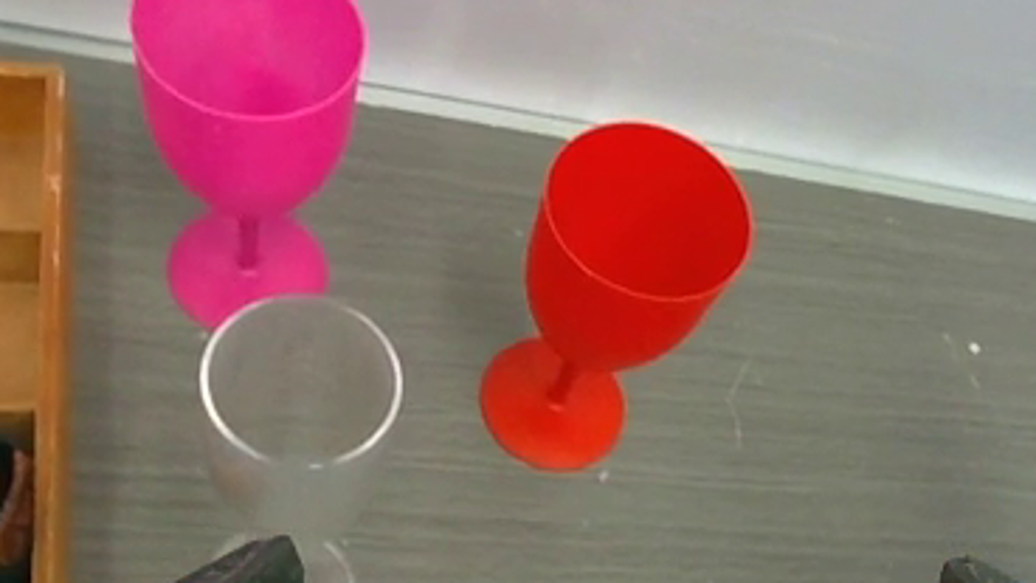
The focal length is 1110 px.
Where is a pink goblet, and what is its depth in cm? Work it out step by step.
Position in the image: (249, 38)
Edges: (159, 143), (354, 113)
Size in the image = sqrt((354 - 159)^2 + (143 - 113)^2) = 197 px
Real size: about 7.4 cm
Distance from the camera = focal length * real size / size in the image = 1110 * 7.4 / 197 = 41.7 cm
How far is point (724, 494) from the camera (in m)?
0.574
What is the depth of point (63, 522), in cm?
44.8
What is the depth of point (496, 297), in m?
0.580
